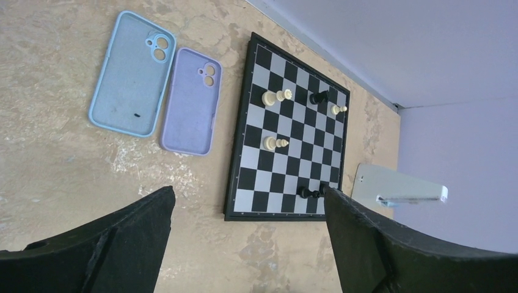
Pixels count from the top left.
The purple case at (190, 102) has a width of 7.5 cm.
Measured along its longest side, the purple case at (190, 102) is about 15.3 cm.
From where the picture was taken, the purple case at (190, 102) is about 38.6 cm away.
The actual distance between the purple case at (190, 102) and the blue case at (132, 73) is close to 8.5 cm.
